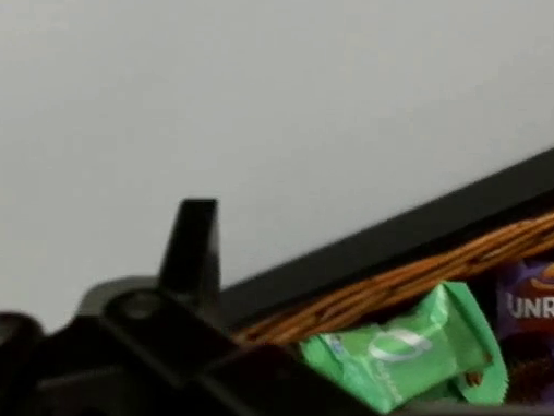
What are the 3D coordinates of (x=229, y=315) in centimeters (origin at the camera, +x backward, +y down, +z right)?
(-41.6, 5.4, -2.4)

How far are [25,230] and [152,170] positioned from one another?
0.075 metres

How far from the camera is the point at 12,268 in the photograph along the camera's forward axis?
1.409ft

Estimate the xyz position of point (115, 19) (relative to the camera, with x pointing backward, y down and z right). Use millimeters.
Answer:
(-366, -88, -75)

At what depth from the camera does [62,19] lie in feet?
1.200

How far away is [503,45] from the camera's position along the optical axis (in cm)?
37.7

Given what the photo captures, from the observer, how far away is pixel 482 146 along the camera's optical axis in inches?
15.83

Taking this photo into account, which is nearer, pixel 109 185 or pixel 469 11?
pixel 469 11

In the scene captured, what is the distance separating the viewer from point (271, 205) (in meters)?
0.417

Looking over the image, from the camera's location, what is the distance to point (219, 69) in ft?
1.244

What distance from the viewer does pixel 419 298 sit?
38.9cm

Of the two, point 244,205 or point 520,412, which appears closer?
point 520,412

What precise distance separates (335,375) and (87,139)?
0.168 metres

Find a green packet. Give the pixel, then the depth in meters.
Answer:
(410, 349), 0.377 meters

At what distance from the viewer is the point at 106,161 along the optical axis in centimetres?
40.2

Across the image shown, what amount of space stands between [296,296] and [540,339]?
12.9cm

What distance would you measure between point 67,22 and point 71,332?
27.6cm

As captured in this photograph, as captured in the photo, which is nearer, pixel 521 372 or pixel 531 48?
pixel 531 48
